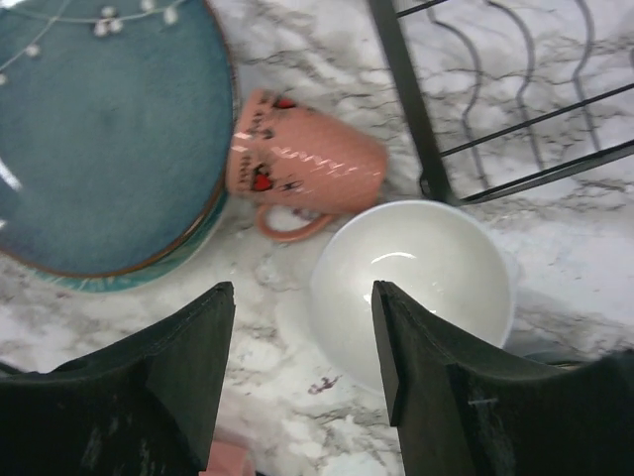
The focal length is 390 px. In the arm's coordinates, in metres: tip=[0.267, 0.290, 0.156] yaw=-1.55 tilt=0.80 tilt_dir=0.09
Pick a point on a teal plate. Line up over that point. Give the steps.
Teal plate: pixel (117, 98)
Going straight down, the gripper lands at: (320, 265)
Gap right in the image ≈ -0.133 m
Gap up in the image ≈ 0.106 m
Image right, in the arm's axes = (cos(yaw), sin(yaw)) = (cos(-1.55), sin(-1.55)) = (0.021, -1.000)
Image up, in the arm's axes = (-sin(yaw), cos(yaw)) = (1.000, 0.021)
Move = gap right × image right + gap up × image up = -0.133 × (0.021, -1.000) + 0.106 × (1.000, 0.021) = (0.103, 0.135) m
Target = tip + move = (0.267, 0.290) + (0.103, 0.135) = (0.370, 0.425) m
Length of the move = √(0.103² + 0.135²) = 0.170 m
Already lined up (within 0.02 m)? 0.170 ≥ 0.02, so no
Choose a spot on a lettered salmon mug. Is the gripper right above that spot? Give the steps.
Lettered salmon mug: pixel (295, 158)
Going straight down, the gripper lands at: (320, 265)
Gap right in the image ≈ -0.014 m
Gap up in the image ≈ 0.061 m
Image right, in the arm's axes = (cos(yaw), sin(yaw)) = (cos(-1.55), sin(-1.55)) = (0.021, -1.000)
Image up, in the arm's axes = (-sin(yaw), cos(yaw)) = (1.000, 0.021)
Move = gap right × image right + gap up × image up = -0.014 × (0.021, -1.000) + 0.061 × (1.000, 0.021) = (0.061, 0.015) m
Target = tip + move = (0.267, 0.290) + (0.061, 0.015) = (0.328, 0.305) m
Length of the move = √(0.061² + 0.015²) = 0.063 m
Lined up (within 0.02 m)? 0.063 ≥ 0.02, so no
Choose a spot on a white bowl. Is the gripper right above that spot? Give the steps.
White bowl: pixel (426, 247)
Going straight down, the gripper lands at: (320, 265)
Gap right in the image ≈ 0.071 m
Gap up in the image ≈ 0.006 m
Image right, in the arm's axes = (cos(yaw), sin(yaw)) = (cos(-1.55), sin(-1.55)) = (0.021, -1.000)
Image up, in the arm's axes = (-sin(yaw), cos(yaw)) = (1.000, 0.021)
Move = gap right × image right + gap up × image up = 0.071 × (0.021, -1.000) + 0.006 × (1.000, 0.021) = (0.007, -0.071) m
Target = tip + move = (0.267, 0.290) + (0.007, -0.071) = (0.274, 0.219) m
Length of the move = √(0.007² + (-0.071)²) = 0.071 m
Lined up (within 0.02 m)? 0.071 ≥ 0.02, so no
